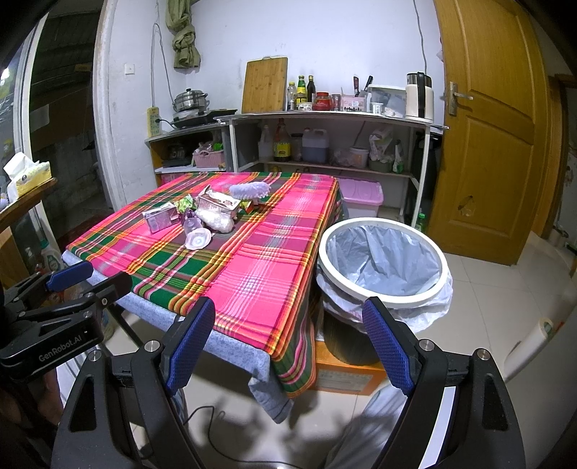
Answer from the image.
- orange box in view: yes
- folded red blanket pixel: folded red blanket not visible
